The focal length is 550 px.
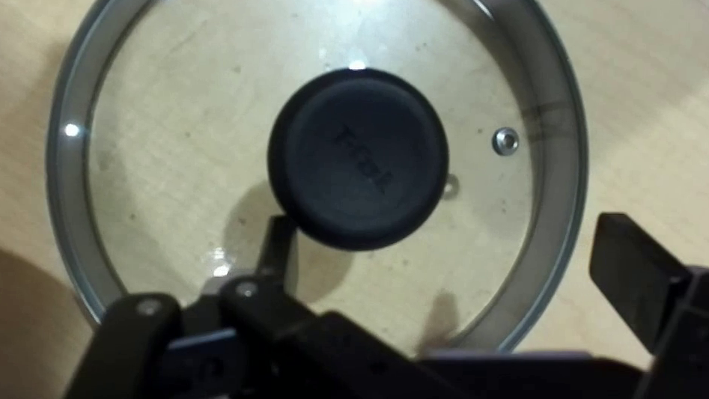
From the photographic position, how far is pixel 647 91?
0.27m

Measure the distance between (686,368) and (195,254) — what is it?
193 mm

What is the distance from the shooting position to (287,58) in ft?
0.79

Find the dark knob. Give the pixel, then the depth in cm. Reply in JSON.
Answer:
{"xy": [358, 158], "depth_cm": 15.6}

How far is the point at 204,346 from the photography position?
111 millimetres

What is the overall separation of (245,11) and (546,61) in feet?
0.45

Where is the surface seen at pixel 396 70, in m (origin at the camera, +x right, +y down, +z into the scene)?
(0.019, -0.059, 0.250)

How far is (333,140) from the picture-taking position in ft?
0.51

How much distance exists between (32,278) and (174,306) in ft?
0.51

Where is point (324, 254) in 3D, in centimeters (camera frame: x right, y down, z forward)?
(-1.4, 2.5, 24.7)

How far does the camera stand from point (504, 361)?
0.10 m

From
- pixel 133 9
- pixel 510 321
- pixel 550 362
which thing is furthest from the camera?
pixel 510 321

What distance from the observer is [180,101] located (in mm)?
235

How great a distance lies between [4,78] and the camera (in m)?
0.22

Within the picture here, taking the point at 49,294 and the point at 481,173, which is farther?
the point at 481,173

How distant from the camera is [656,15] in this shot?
0.27 metres

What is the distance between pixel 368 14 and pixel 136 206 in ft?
0.44

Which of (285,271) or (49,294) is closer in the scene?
(285,271)
